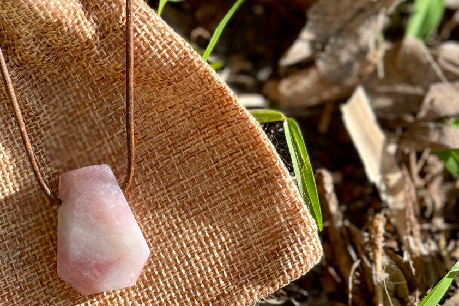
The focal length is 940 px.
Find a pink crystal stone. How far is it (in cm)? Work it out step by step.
Position in the image: (97, 232)
Edges: (83, 168), (108, 289)
Size in the image = sqrt((108 - 83)^2 + (289 - 168)^2) = 124 px
True size: about 2.5 cm
Distance = focal length * true size / size in the image = 940 * 2.5 / 124 = 19.0 cm
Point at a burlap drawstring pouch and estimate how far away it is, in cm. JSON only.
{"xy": [71, 127], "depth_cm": 20.3}
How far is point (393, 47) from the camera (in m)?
0.237
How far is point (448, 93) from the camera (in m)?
0.227
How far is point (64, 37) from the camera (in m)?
0.198
